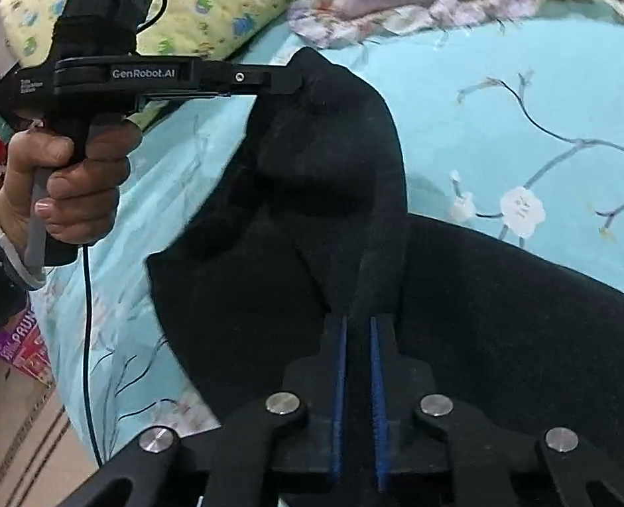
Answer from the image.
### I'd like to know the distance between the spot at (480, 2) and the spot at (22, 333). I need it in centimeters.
238.4 cm.

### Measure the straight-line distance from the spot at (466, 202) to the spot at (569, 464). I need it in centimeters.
18.3 cm.

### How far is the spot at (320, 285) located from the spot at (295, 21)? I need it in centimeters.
37.1 cm.

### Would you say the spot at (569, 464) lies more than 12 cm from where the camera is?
No.

